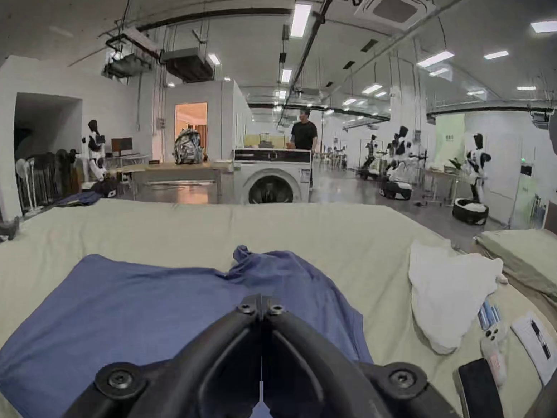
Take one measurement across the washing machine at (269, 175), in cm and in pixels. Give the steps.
True span ≈ 58.0 cm
Endpoints: (234, 175), (310, 175)
Span in pixels = 310 − 234 = 76 px
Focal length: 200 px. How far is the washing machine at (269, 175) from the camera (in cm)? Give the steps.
Depth = focal length × true span ÷ span in pixels = 200 × 58.0 ÷ 76 = 152.6 cm
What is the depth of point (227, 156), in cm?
636.8
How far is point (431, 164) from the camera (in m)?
3.66
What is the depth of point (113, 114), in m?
4.42
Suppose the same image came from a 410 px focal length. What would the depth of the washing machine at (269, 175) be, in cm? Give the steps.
Depth = focal length × true span ÷ span in pixels = 410 × 58.0 ÷ 76 = 312.9 cm
